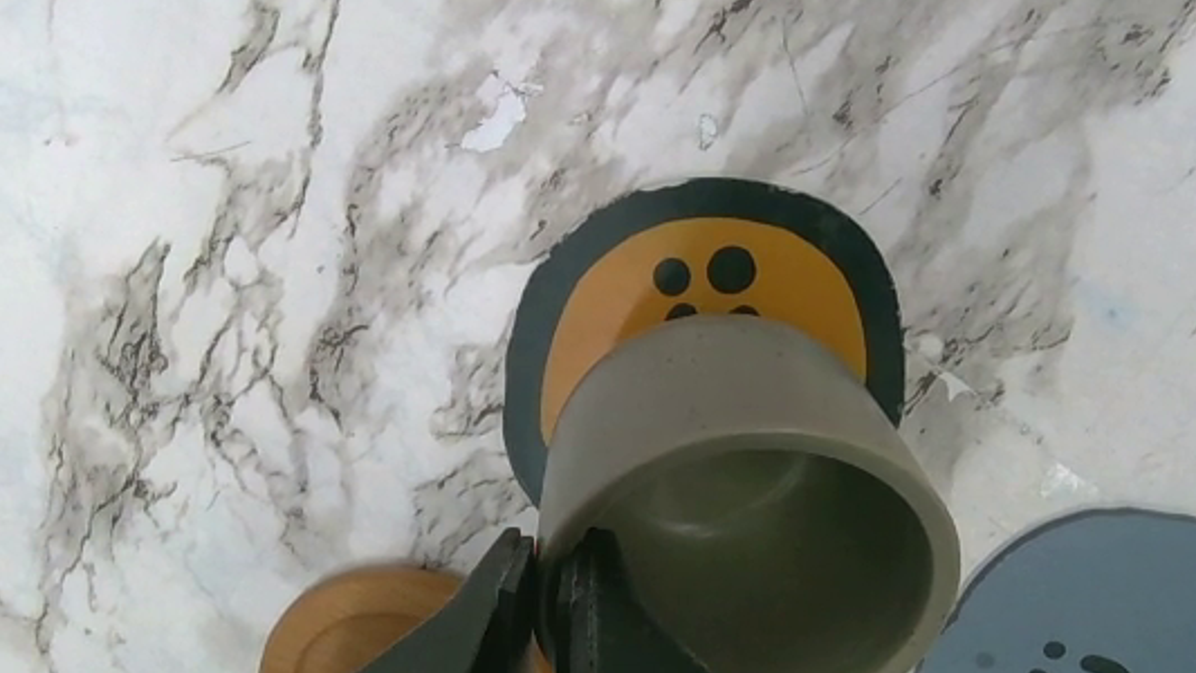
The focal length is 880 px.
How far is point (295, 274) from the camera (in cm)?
20.4
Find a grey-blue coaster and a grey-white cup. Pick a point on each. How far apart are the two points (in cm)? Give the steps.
Grey-blue coaster: at (1150, 629), depth ≈ 17.9 cm
Grey-white cup: at (784, 530), depth ≈ 17.8 cm
Gap across the image ≈ 7.9 cm
Depth gap = 17.9 − 17.8 = 0.1 cm
Total distance = √(gap across the image² + depth gap²) = √(7.9² + 0.1²) = 7.9 cm
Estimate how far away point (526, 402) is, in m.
0.198
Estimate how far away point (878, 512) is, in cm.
15.5
